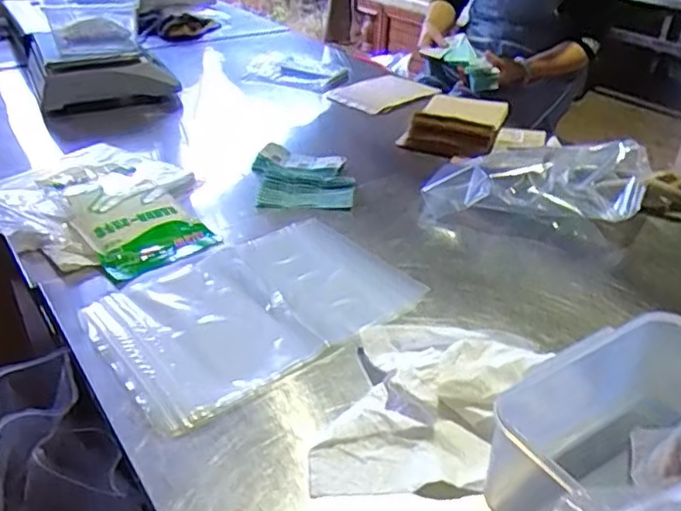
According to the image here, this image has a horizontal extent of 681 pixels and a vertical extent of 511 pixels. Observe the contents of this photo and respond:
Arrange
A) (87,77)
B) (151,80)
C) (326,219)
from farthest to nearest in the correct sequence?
(151,80), (87,77), (326,219)

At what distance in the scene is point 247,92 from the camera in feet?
5.90

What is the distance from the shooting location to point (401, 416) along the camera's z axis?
0.61m

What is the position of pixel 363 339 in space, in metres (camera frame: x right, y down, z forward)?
(0.027, 0.098, 0.721)

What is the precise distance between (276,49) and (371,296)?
3.734 feet

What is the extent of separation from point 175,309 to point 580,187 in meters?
0.62

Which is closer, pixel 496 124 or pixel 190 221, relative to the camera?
pixel 190 221

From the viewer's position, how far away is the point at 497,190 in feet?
3.21

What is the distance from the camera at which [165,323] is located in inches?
28.26

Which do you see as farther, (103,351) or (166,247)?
(166,247)

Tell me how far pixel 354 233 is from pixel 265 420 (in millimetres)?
363

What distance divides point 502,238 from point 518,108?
1.03 m

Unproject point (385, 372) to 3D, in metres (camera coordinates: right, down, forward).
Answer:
(0.049, 0.125, 0.663)

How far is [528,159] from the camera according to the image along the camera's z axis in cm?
99.1

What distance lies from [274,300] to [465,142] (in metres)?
0.64

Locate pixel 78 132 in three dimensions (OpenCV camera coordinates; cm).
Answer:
(-51.1, -24.1, 120.6)

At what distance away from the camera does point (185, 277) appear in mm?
786

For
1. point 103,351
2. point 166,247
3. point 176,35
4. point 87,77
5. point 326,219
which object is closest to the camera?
point 103,351

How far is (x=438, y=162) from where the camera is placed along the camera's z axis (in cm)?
106.3

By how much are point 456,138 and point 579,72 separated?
0.82 m

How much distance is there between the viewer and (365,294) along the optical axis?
787mm

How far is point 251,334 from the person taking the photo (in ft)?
2.33

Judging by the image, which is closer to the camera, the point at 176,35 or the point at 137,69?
the point at 137,69
